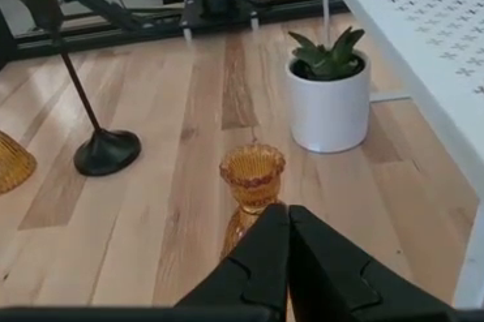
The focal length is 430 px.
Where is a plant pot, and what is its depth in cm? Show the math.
Position in the image: (329, 103)
Endpoints: (291, 106), (368, 99)
Apparent span = sqrt((368 - 291)^2 + (106 - 99)^2) = 77 px
Real span ≈ 6.7 cm
Distance from the camera = focal length * real span / apparent span = 430 * 6.7 / 77 = 37.4 cm
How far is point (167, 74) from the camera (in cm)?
56.8
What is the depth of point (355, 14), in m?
0.267
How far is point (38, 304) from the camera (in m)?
0.300
